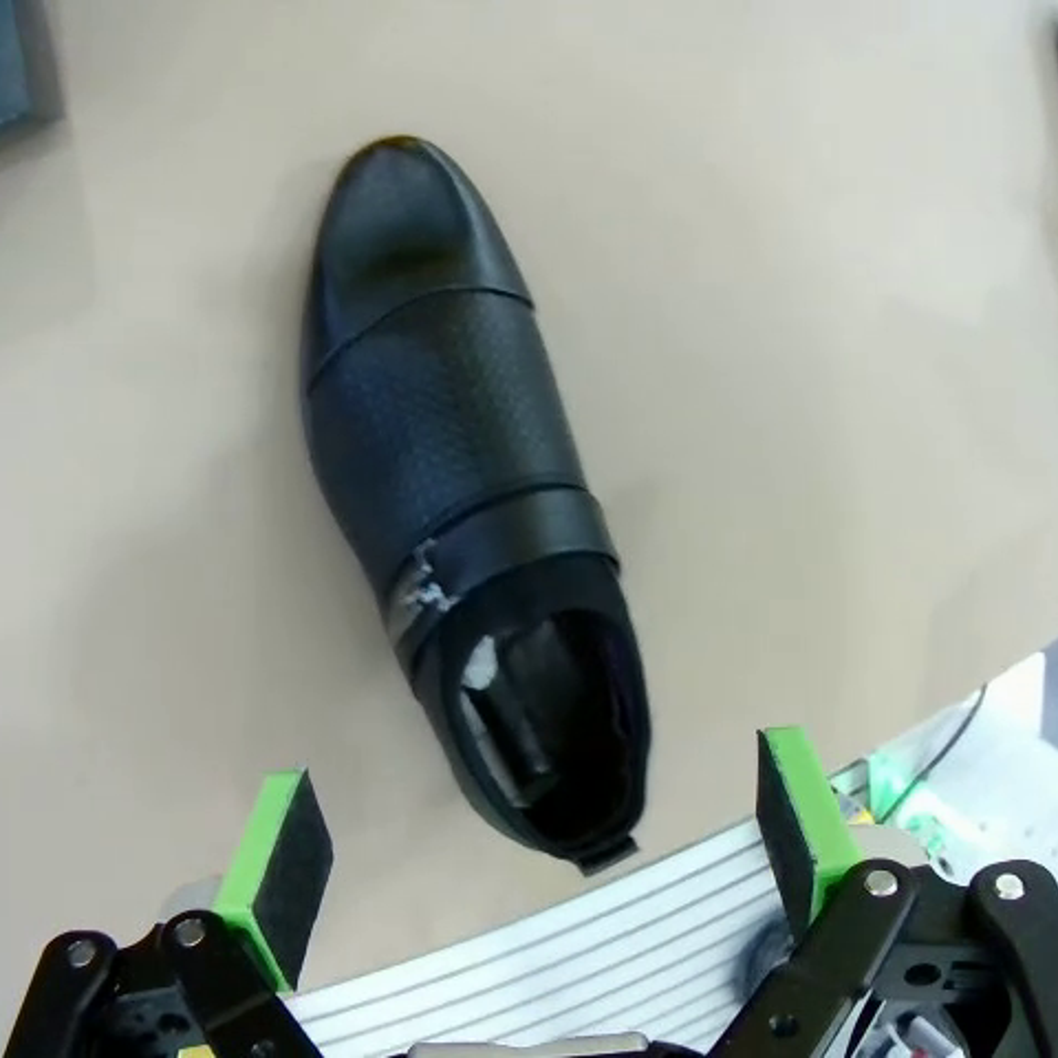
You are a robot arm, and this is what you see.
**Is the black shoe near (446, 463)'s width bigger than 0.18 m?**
no

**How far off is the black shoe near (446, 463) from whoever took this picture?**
approximately 257 mm

